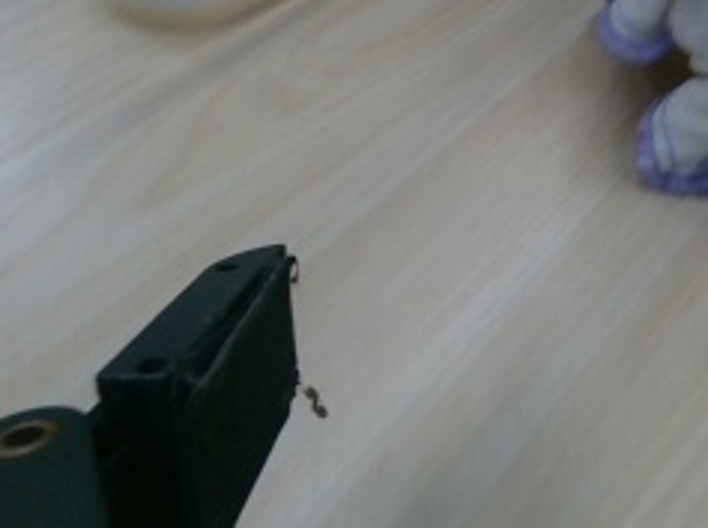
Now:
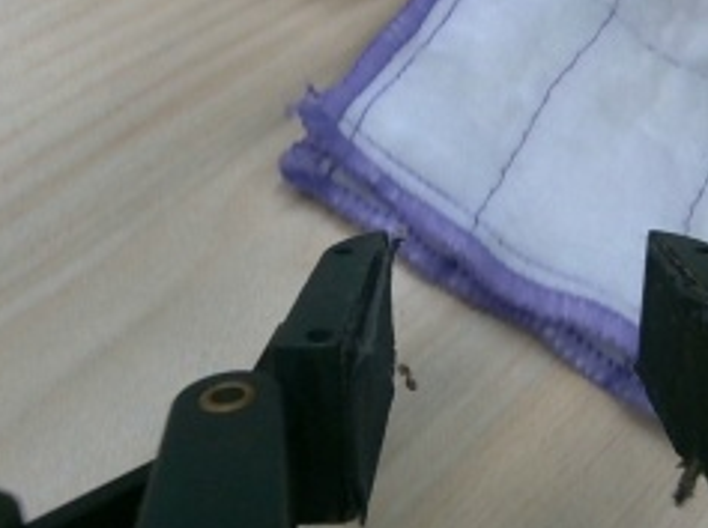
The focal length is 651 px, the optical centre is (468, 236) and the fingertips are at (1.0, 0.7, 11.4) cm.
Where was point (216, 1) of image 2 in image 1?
[99, 54]
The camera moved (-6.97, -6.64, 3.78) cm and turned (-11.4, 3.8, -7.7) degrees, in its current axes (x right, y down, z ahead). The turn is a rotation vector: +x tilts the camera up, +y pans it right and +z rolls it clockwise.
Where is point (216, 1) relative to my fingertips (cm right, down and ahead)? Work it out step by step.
Match in image 1: (99, 54)
Lens distortion: small
With the camera's turn undone = (99, 54) rotated by (11.4, -3.8, 7.7) degrees = (43, -167)
Parallax in x = 43 − 216 = -173 px
Pixels from centre = 43 − 468 = -425 px
Depth = (focal length × move right − pixels from centre × move ahead) ÷ parallax = (651 × (-6.97) − (-425) × 3.78) ÷ (-173) = (-4537.47 − (-1606.5)) ÷ (-173) = -2930.97 ÷ (-173) = 16.9 cm
Right of the camera = (x − centre x) × depth ÷ focal length = (216 − 468) × 16.9 ÷ 651 = -6.5 cm
Down from the camera = (y − centre y) × depth ÷ focal length = (1 − 236) × 16.9 ÷ 651 = -6.1 cm
From the fingertips = (right, down, depth) − fingertips = (-6.5, -6.1, 16.9) − (1.0, 0.7, 11.4) = (-7.5, -6.8, 5.5) cm
Between the fingers? no
